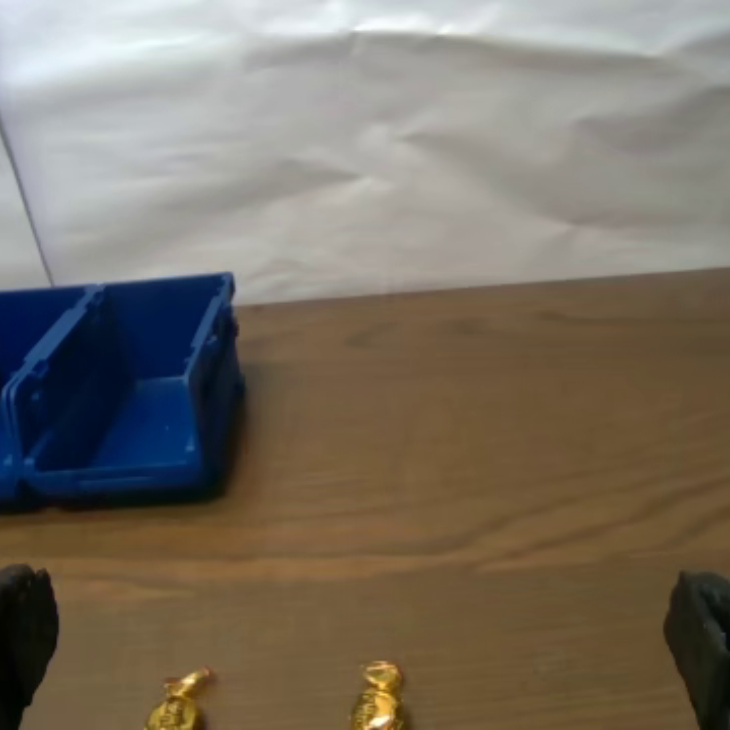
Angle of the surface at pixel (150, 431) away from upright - 89°
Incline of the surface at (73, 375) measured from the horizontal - 89°
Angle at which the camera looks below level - 29°
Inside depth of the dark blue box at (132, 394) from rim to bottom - 8 centimetres
